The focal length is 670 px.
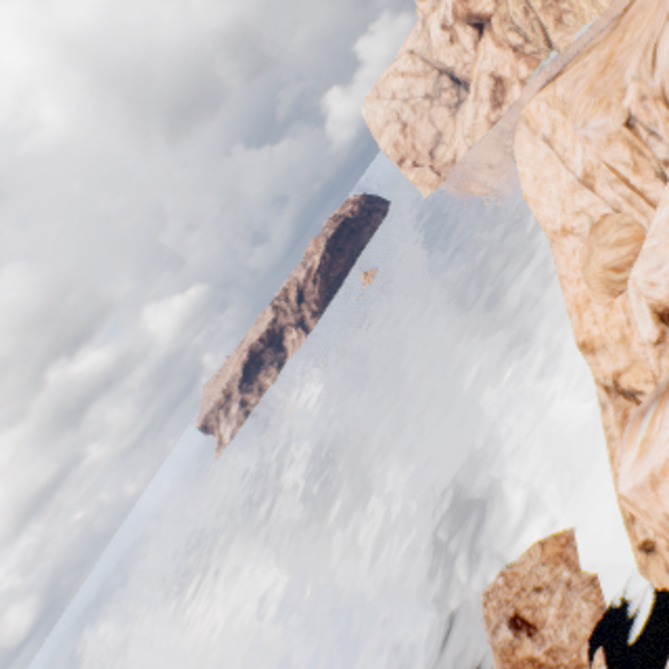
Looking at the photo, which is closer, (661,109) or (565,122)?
(661,109)

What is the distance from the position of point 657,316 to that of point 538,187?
63.9 ft

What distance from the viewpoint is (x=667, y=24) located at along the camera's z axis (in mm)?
16732

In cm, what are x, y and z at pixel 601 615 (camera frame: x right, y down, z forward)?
(1486, 1505, 3774)

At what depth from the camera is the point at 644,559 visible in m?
35.3

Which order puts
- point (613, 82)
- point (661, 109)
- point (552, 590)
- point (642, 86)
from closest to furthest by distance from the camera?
point (661, 109)
point (642, 86)
point (613, 82)
point (552, 590)

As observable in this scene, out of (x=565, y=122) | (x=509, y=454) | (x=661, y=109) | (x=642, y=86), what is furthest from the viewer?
(x=509, y=454)

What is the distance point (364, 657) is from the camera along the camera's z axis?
61187mm

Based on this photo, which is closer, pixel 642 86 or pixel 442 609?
pixel 642 86

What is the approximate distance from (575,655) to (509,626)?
444cm

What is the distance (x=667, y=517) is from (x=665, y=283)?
793 cm

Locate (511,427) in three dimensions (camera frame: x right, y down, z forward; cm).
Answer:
(1584, 780, 5882)

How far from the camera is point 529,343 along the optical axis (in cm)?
6423

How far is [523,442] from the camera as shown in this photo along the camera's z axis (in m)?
55.5

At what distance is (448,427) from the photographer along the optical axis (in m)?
71.7

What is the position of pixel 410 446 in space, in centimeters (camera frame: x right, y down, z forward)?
(938, 1218, 7874)

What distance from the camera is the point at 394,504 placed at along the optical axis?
73713 mm

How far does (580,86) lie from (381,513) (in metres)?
58.4

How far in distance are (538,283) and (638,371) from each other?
36989 millimetres

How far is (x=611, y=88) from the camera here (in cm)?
2237

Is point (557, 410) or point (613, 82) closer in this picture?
point (613, 82)

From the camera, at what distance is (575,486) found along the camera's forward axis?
45796mm

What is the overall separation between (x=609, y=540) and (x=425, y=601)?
2063 centimetres
